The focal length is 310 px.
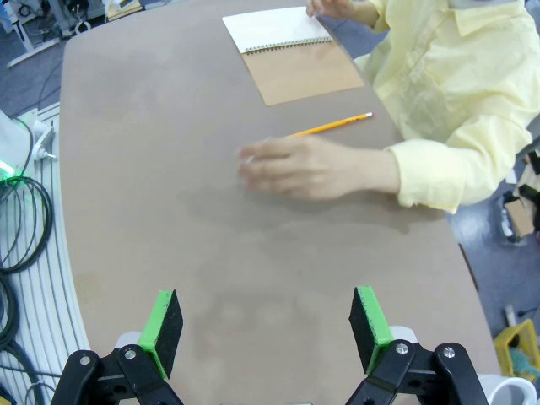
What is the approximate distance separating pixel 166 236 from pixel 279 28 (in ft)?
1.61

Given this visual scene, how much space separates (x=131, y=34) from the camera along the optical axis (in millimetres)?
552

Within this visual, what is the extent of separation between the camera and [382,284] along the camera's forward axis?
0.42 m

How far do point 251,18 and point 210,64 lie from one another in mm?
173

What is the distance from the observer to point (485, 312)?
4.400ft

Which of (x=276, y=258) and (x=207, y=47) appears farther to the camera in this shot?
(x=207, y=47)

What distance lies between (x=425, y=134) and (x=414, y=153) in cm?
23.6

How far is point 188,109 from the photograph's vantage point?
491mm

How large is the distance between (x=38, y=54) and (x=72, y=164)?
84.17 inches

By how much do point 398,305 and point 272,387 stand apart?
216 millimetres

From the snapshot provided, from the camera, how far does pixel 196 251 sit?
412mm

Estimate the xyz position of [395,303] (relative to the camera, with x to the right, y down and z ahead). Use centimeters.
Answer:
(18.5, 13.7, 41.3)

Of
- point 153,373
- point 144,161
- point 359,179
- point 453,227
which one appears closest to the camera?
point 153,373

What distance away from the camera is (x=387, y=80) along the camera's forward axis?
0.63 metres

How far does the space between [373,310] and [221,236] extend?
33.1 centimetres

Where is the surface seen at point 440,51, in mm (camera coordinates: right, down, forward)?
(329, -309, 473)

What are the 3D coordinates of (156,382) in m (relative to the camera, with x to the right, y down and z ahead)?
(-0.034, 0.052, 0.077)

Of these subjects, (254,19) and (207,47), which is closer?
(207,47)

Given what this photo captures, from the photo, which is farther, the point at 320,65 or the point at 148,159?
the point at 320,65

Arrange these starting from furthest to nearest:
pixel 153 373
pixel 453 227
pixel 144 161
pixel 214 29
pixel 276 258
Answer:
pixel 453 227
pixel 214 29
pixel 144 161
pixel 276 258
pixel 153 373

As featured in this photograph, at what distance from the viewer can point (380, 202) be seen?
465 mm

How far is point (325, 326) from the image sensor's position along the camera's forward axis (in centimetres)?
39.4

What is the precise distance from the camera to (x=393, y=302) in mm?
413
